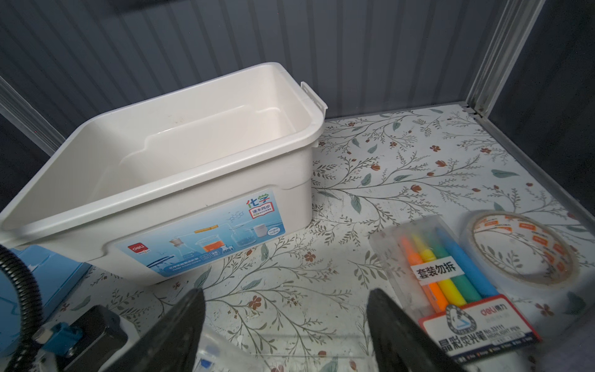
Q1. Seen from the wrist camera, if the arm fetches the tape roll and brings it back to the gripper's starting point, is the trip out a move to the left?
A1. no

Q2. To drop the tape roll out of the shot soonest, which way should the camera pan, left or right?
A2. left

